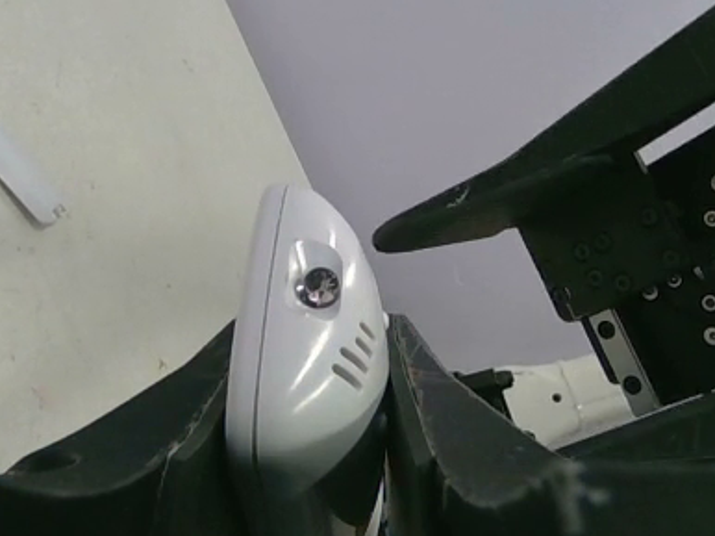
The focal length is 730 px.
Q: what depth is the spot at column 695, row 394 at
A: approx. 0.227 m
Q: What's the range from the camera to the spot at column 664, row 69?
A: approx. 0.203 m
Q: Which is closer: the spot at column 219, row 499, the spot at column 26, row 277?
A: the spot at column 219, row 499
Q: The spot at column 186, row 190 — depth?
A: approx. 0.550 m
